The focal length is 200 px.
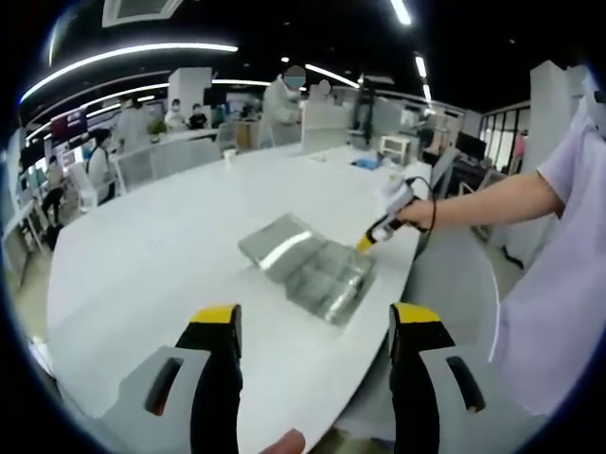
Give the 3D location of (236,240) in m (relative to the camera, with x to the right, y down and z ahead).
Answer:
(-0.197, 0.054, 0.499)

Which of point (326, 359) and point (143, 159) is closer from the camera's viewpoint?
point (326, 359)

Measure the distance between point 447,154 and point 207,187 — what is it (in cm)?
157.5

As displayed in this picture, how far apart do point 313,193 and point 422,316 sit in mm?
725

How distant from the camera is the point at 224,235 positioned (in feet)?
1.69

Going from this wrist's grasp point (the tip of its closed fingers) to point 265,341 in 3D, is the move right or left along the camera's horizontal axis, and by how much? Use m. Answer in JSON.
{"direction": "left", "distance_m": 0.072}

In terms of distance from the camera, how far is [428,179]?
1.15 metres

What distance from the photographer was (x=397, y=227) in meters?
0.41

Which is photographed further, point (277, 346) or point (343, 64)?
point (343, 64)

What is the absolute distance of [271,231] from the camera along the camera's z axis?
1.421ft

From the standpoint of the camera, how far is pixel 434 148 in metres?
4.57

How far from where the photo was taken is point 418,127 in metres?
4.46

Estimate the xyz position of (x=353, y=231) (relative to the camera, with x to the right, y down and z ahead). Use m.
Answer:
(0.121, 0.033, 0.574)

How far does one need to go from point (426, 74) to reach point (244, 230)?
554.9 cm

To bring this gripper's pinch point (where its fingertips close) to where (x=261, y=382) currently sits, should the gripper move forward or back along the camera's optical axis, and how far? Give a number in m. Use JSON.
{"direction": "forward", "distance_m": 0.091}

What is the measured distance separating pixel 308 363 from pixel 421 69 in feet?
17.58

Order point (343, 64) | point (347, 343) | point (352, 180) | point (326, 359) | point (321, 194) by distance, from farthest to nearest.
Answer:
point (343, 64) > point (352, 180) > point (321, 194) > point (347, 343) > point (326, 359)

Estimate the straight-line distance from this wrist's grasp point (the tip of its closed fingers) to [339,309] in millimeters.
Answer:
220

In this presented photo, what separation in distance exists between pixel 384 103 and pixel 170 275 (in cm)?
610.4

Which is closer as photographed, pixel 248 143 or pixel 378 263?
pixel 378 263

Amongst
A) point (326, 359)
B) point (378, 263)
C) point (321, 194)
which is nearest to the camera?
point (326, 359)

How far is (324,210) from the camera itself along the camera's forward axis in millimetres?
673

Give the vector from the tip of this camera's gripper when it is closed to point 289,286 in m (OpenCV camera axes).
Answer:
(-0.037, 0.066, 0.215)

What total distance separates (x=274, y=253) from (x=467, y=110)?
6638mm

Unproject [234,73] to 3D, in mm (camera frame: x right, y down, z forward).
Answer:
(-2186, -4153, 4269)

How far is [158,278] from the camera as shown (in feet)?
1.14

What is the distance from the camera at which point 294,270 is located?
14.75 inches
